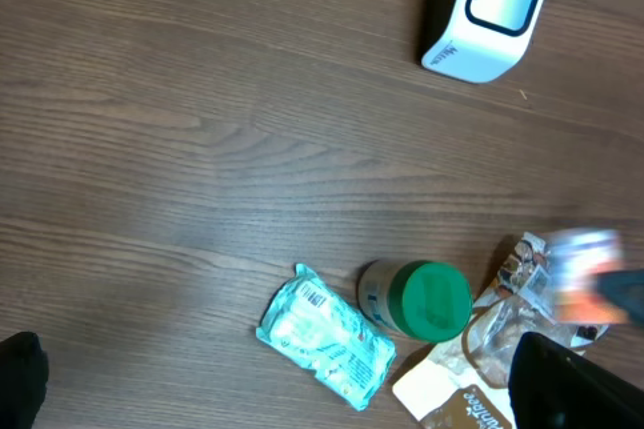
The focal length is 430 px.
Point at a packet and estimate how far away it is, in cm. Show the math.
Pixel: (314, 328)
Edge pixels: (276, 297), (385, 377)
Span in pixels = √((385 − 276)² + (377 − 297)²) = 135 px
True span ≈ 12.1 cm
Distance from the camera = focal length × true span / span in pixels = 430 × 12.1 / 135 = 38.5 cm
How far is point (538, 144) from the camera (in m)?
0.493
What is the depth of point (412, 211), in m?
0.450
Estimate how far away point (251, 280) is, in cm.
40.7
